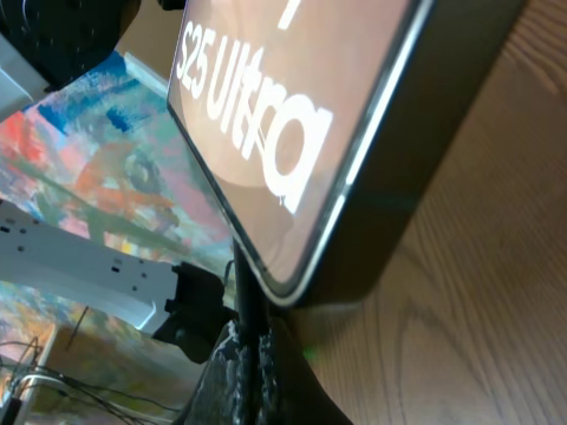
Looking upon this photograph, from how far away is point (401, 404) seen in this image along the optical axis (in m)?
0.35

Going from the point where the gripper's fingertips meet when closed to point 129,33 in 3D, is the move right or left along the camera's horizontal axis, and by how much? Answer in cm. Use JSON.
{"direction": "left", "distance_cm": 30.8}

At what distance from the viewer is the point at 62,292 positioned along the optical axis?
1.160 ft

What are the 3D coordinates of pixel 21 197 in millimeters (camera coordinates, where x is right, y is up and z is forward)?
(-745, 42, 1015)

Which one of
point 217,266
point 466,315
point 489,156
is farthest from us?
point 217,266

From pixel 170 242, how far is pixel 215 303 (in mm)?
779

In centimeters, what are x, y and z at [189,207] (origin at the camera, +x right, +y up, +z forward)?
(-26.9, 1.5, 107.3)

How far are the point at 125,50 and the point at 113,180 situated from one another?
360 mm

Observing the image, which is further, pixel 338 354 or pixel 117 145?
pixel 117 145

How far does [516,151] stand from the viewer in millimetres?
397

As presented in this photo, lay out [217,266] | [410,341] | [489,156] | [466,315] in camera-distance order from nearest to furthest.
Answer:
[466,315], [410,341], [489,156], [217,266]

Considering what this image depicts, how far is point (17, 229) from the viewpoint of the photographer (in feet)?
1.09

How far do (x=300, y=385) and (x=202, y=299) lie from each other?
15.00 inches

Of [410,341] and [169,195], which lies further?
[169,195]

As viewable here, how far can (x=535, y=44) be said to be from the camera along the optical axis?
0.45 meters

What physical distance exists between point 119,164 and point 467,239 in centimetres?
84.8

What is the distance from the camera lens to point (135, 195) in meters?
1.03

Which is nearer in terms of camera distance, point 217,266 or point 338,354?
point 338,354

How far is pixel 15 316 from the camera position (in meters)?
1.32

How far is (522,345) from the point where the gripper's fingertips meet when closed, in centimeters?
29.3

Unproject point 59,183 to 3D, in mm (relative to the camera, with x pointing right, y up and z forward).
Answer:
(-615, 80, 992)

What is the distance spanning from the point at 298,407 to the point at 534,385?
0.30 metres

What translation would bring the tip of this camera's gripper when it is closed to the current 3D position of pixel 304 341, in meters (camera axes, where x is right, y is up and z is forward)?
(0.034, -0.123, 0.376)

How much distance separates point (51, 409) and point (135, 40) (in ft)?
4.41

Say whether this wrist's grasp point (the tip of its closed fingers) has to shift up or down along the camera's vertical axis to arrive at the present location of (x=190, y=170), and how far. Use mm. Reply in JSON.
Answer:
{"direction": "up", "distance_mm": 145}

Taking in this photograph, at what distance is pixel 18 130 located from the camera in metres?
0.88

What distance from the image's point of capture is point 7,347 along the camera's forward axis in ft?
4.54
